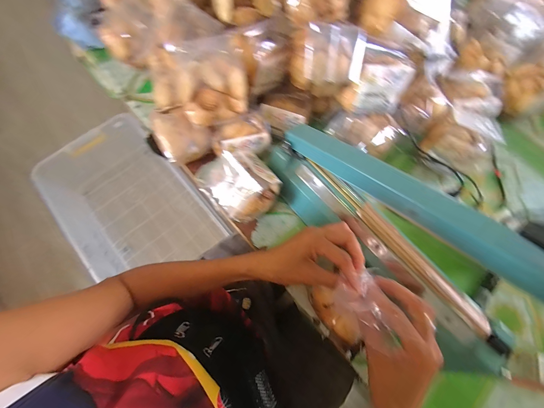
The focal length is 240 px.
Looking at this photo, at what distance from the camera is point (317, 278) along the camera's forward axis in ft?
0.92

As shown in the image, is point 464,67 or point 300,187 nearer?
point 300,187

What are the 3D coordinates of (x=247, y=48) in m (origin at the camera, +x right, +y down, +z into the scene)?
(-0.035, -0.224, 0.346)

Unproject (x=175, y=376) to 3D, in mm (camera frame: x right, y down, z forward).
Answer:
(-96, 172, 240)

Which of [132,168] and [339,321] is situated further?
[132,168]

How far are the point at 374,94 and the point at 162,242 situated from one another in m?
0.95

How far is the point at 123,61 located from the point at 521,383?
85.7 centimetres

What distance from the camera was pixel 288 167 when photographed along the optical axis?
36.8 cm

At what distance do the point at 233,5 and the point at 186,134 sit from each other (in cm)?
18.5

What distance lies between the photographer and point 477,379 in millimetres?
329

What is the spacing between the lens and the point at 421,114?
40.6 centimetres

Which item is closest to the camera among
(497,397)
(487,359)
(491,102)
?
(487,359)

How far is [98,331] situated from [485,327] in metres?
0.44

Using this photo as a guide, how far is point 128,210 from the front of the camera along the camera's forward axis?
1.05 metres

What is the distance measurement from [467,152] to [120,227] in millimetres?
1158

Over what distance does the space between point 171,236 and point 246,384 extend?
2.474ft

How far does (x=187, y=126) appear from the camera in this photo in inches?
13.57

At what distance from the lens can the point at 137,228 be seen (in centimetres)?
101.5

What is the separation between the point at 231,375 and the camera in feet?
1.25

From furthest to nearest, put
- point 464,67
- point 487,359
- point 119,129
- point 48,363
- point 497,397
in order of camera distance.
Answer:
point 119,129
point 464,67
point 497,397
point 487,359
point 48,363

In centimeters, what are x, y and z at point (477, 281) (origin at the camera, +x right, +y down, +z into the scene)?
(33.3, 12.6, 38.9)

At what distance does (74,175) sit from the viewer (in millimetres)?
1013
